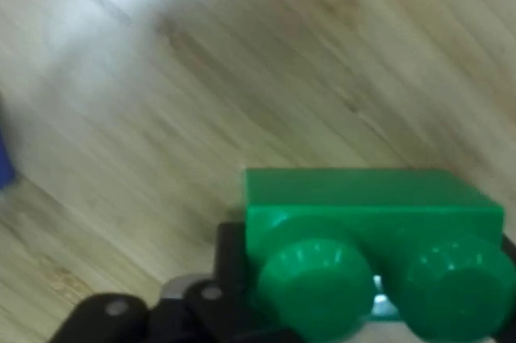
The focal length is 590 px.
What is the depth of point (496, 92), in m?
0.178
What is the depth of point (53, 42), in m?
0.169
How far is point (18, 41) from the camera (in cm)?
16.9
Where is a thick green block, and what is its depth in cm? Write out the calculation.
Location: (360, 235)
Opposite edges: (248, 258), (507, 258)
Span in the image = 507 - 248 = 259 px
Actual span ≈ 5.8 cm
Distance from the camera = focal length × actual span / span in the image = 590 × 5.8 / 259 = 13.2 cm
